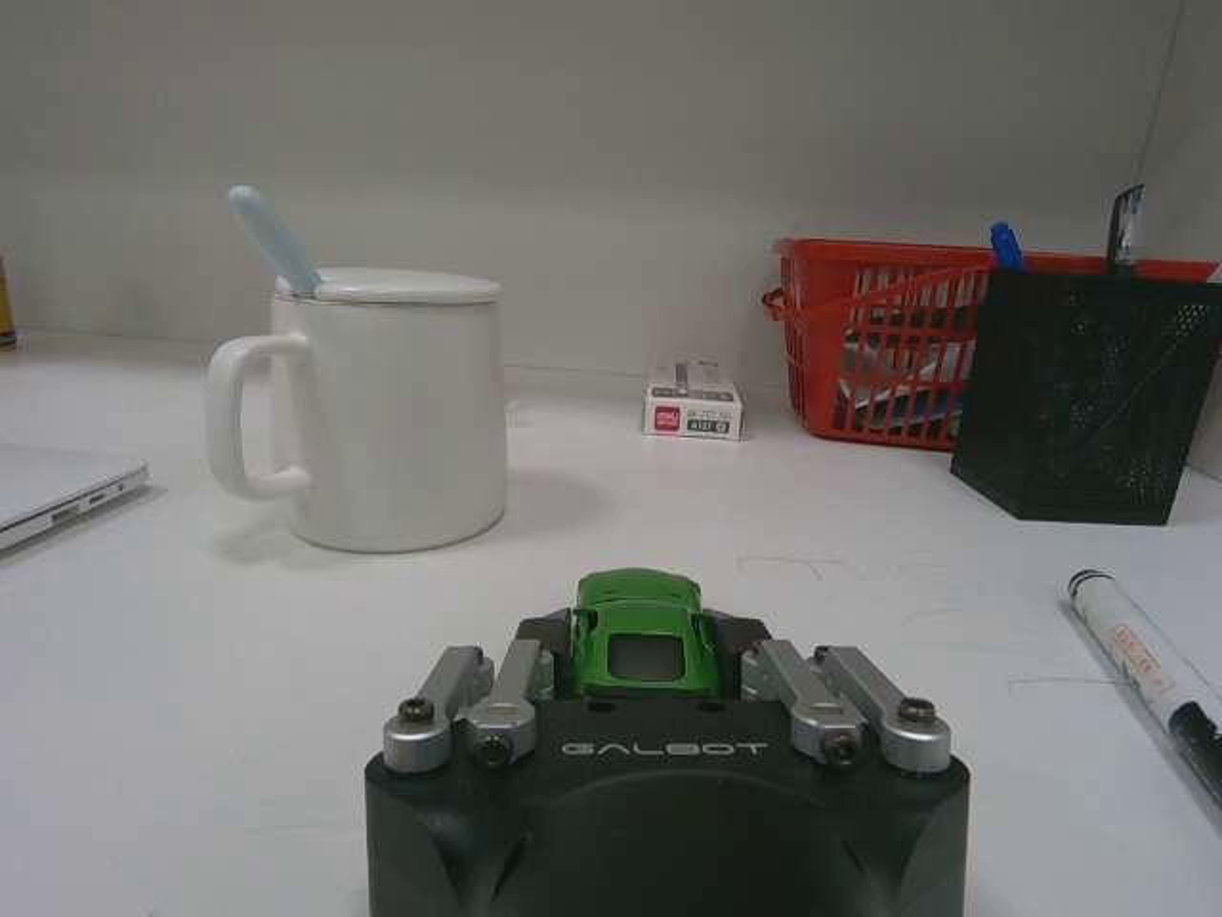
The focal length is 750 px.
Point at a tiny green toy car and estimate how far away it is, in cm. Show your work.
Position in the image: (642, 635)
Edges: (573, 630), (711, 633)
Span in pixels = √((711 - 573)² + (633 - 630)²) = 138 px
Actual span ≈ 3.5 cm
Distance = focal length × actual span / span in pixels = 750 × 3.5 / 138 = 19.0 cm
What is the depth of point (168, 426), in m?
0.412
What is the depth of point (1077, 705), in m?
0.197
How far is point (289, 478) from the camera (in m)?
0.254
